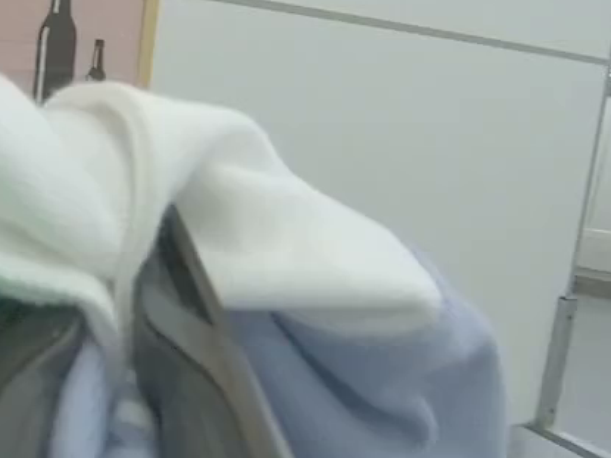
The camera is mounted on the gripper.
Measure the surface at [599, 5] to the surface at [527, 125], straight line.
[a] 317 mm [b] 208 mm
a
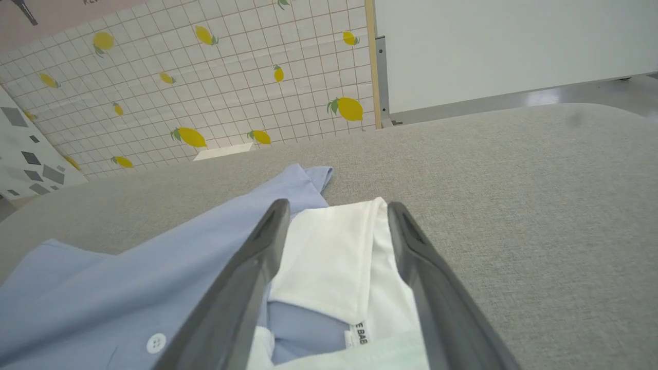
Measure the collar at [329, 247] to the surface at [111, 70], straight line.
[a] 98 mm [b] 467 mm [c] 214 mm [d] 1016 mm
d
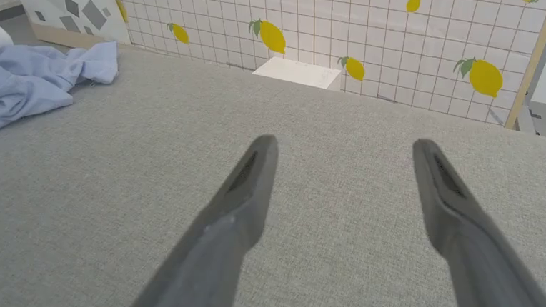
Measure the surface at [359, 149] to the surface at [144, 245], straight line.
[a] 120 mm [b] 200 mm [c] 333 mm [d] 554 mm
b
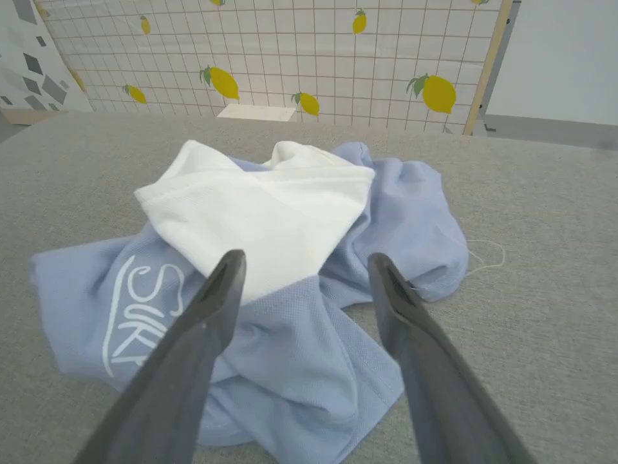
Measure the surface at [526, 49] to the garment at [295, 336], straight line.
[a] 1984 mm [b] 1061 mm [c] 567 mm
b
